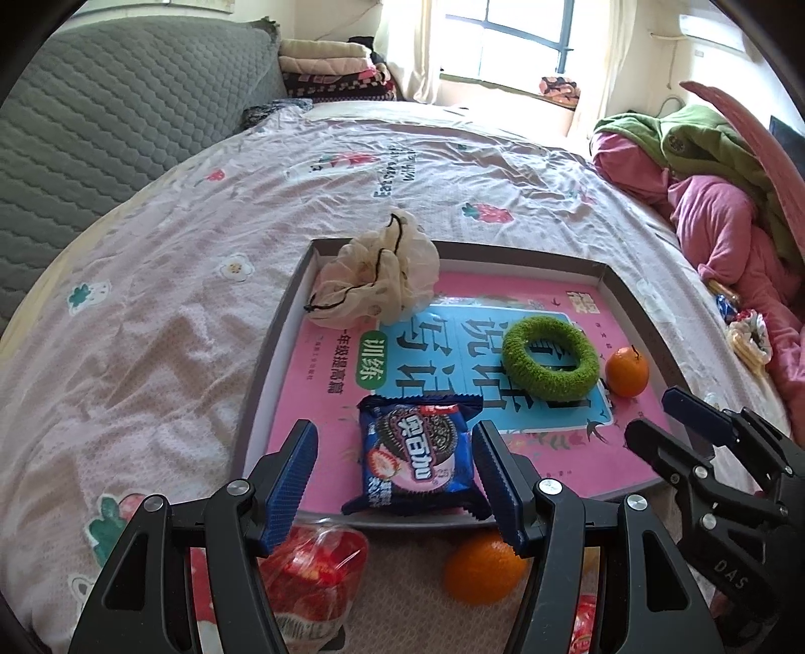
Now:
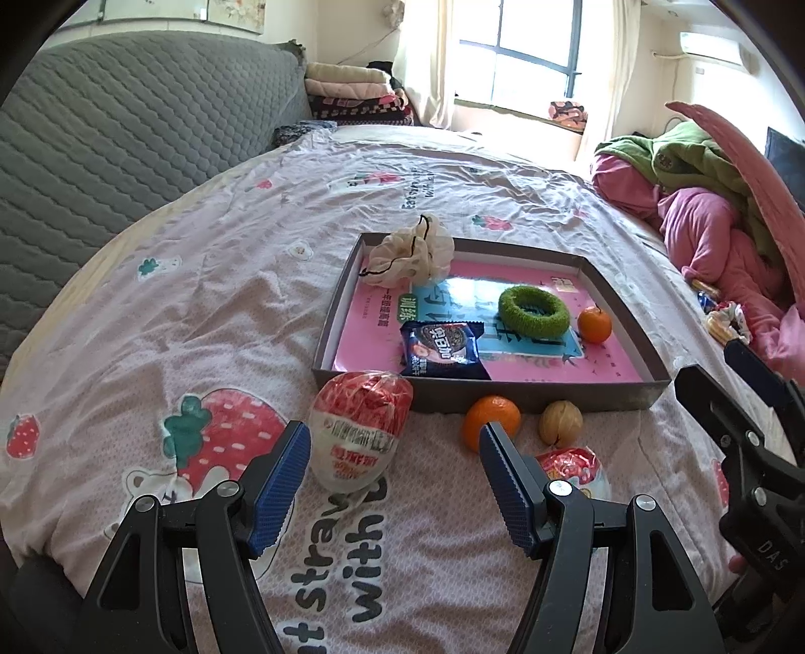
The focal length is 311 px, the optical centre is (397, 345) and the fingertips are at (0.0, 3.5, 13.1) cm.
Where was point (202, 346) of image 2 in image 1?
[119, 419]
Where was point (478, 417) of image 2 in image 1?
[465, 574]
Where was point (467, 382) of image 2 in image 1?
[449, 526]
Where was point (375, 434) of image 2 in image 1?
[311, 627]
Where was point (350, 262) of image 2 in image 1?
[293, 287]
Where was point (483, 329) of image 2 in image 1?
[480, 400]
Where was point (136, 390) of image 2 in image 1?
[57, 485]
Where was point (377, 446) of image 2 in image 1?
[317, 636]
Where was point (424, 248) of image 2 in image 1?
[395, 267]
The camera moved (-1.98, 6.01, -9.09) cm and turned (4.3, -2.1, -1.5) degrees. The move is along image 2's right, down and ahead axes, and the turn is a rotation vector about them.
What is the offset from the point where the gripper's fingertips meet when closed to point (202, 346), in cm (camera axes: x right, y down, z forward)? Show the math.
In image 1: (119, 419)
Lens distortion: too large to triangulate
Depth ≈ 25.0 cm
Right of the camera ≈ -18.3 cm
Down from the camera ≈ 0.1 cm
From the fingertips = (right, down, depth) - fingertips = (-18.3, 0.1, 25.0) - (0.0, 3.5, 13.1) = (-18.3, -3.4, 11.9) cm
Would closing now pinch that exact spot? no
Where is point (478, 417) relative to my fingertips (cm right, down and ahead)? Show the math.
In image 1: (465, 574)
Lens distortion: too large to triangulate
Depth ≈ 18.5 cm
Right of the camera ≈ 5.0 cm
Down from the camera ≈ 4.5 cm
From the fingertips = (right, down, depth) - fingertips = (5.0, 4.5, 18.5) - (0.0, 3.5, 13.1) = (5.0, 1.0, 5.4) cm
Would closing now pinch that exact spot? no
